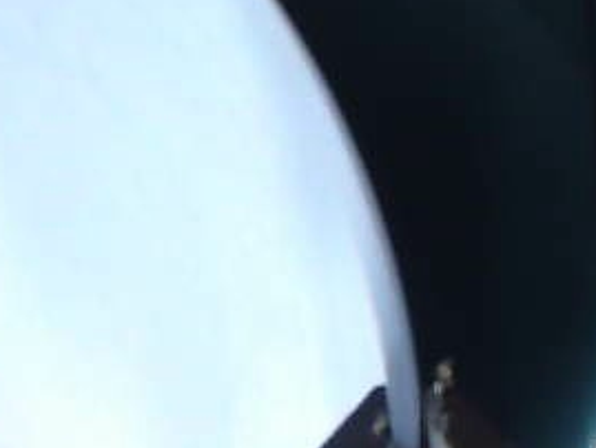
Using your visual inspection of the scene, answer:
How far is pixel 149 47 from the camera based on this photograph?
15.3cm

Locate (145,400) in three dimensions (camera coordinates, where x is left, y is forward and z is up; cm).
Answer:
(2.5, 17.0, -2.9)

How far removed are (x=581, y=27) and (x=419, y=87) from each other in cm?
2.9

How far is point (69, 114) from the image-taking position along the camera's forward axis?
16.6cm

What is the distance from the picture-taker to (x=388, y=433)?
113 mm

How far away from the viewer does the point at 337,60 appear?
6.83 inches

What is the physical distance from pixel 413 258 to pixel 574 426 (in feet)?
0.127

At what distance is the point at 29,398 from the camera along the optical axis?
18.3 cm

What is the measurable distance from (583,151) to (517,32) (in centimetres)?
2.2

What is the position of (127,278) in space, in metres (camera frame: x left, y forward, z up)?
(0.028, 0.167, -0.009)

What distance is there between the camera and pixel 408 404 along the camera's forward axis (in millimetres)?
117

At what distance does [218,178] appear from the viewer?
15.2 centimetres

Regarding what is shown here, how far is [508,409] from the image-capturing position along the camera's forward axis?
0.536 feet

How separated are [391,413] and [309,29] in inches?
3.21

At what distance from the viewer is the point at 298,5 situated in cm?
17.6

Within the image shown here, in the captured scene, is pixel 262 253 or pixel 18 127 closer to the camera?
pixel 262 253

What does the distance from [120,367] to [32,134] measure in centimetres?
4.1

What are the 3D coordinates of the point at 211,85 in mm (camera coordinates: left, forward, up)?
(12, 148, 20)

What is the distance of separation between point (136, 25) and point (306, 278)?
46mm
